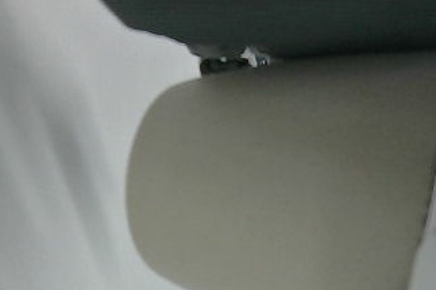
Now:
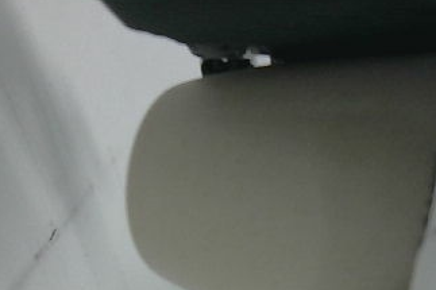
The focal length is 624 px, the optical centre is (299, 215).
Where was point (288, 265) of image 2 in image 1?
moved
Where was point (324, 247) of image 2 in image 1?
moved
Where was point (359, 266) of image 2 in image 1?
moved
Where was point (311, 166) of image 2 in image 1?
moved
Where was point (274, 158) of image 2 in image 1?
moved
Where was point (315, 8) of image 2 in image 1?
on the gripper
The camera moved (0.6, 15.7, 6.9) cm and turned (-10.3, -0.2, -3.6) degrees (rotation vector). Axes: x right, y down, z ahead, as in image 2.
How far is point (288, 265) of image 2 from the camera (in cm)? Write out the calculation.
Match in image 1: it moved, so can't triangulate
Depth ~ 11.5 cm
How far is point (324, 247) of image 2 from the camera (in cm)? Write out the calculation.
Match in image 1: it moved, so can't triangulate
Depth ~ 11.0 cm
